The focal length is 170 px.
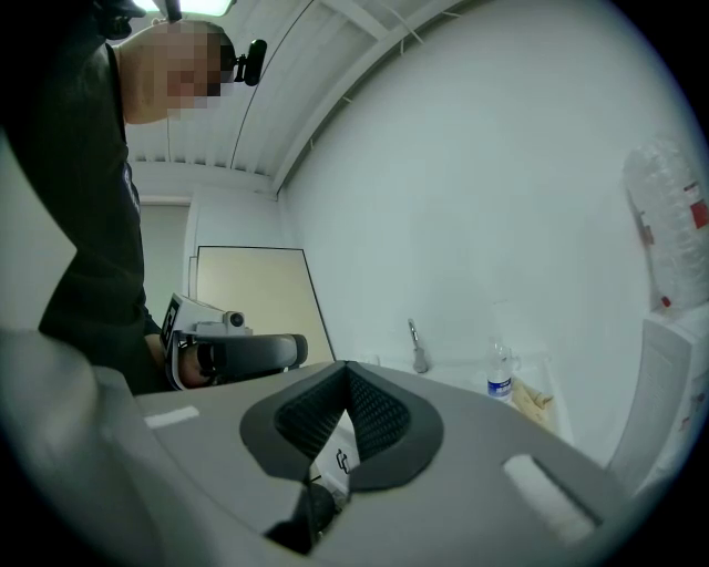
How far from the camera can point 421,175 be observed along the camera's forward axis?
686 millimetres

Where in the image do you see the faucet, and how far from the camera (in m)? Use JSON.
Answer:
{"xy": [417, 347], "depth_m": 0.645}

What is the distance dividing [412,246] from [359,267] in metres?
0.360

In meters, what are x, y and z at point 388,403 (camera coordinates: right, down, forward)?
(0.016, 0.057, 0.067)

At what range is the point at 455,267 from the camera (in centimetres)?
61.4

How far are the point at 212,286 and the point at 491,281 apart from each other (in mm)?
1542

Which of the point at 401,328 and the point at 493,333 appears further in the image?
the point at 401,328

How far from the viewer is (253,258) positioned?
122.5cm

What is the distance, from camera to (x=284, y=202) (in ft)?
5.951

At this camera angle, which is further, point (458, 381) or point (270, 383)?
point (458, 381)

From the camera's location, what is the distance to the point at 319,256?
52.13 inches

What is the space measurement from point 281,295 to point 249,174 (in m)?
1.629

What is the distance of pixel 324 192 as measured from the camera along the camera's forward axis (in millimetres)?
1256

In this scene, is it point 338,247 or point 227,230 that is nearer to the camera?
point 338,247

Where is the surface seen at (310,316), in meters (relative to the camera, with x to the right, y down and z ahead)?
(-0.336, 0.277, 1.299)

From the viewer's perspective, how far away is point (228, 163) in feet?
4.605

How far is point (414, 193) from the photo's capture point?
72.1 centimetres

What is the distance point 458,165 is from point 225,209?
2029 mm
